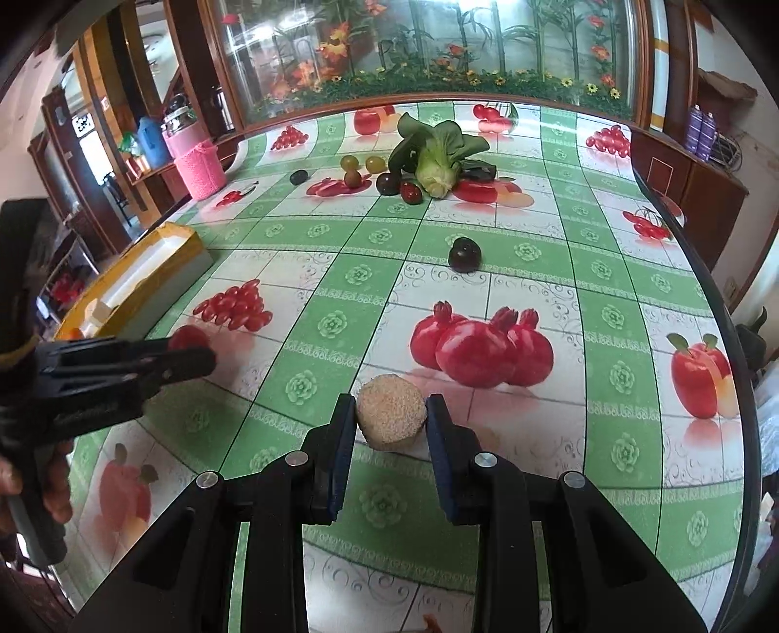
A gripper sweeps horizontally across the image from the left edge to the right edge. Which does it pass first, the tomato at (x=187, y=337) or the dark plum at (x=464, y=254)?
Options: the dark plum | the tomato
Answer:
the tomato
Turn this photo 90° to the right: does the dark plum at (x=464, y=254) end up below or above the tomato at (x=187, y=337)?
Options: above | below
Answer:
below
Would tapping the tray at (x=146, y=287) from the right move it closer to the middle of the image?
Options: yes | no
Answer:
no
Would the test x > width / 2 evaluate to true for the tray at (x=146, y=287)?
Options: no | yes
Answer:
no
